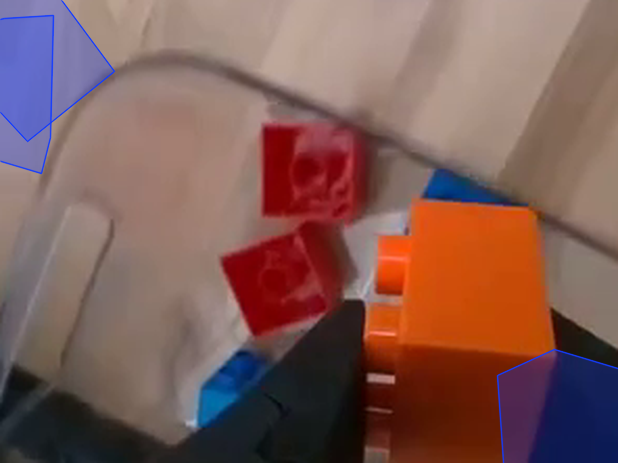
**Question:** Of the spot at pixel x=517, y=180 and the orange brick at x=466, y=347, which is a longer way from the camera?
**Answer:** The spot at pixel x=517, y=180.

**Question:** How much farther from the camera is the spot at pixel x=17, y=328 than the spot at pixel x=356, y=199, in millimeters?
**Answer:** ~71 mm.

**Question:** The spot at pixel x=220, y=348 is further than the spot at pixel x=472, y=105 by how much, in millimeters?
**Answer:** ~46 mm.

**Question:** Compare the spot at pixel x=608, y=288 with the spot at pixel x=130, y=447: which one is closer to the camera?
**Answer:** The spot at pixel x=608, y=288.

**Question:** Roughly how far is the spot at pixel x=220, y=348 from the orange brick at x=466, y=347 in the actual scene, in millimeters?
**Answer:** ~207 mm.

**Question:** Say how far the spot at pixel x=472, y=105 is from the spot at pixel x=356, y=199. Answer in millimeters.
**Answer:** ~52 mm.

